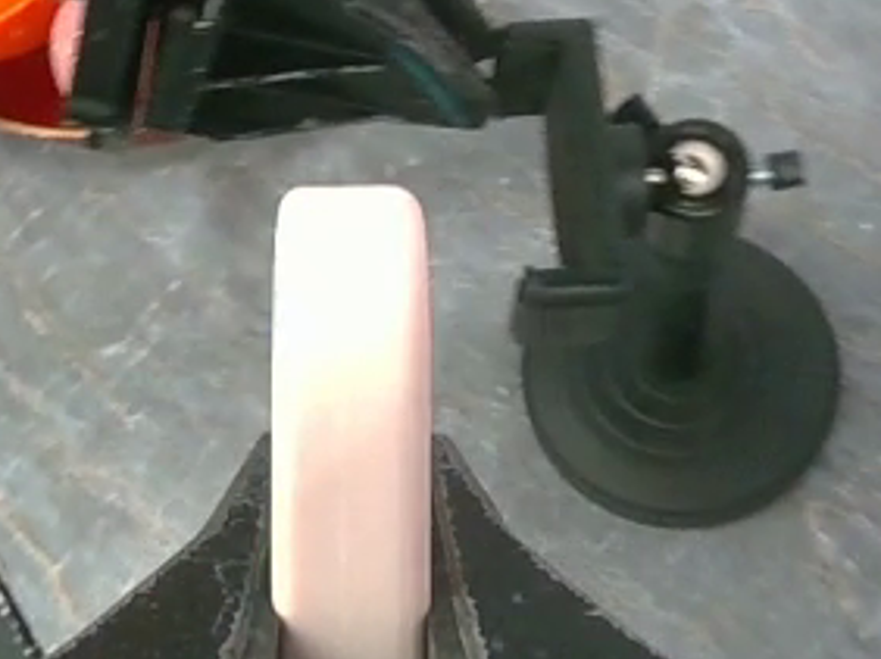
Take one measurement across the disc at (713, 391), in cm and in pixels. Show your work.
True size ≈ 10.7 cm
Edge pixels: (560, 467), (833, 334)
Apparent size = √((833 − 560)² + (467 − 334)²) = 304 px
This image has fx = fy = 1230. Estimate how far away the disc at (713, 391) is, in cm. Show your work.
Depth = focal length × true size / apparent size = 1230 × 10.7 / 304 = 43.3 cm
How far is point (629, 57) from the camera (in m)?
0.501
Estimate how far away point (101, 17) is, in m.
0.234
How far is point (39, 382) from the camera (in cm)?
50.2
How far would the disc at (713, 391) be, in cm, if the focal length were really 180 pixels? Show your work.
Depth = focal length × true size / apparent size = 180 × 10.7 / 304 = 6.3 cm
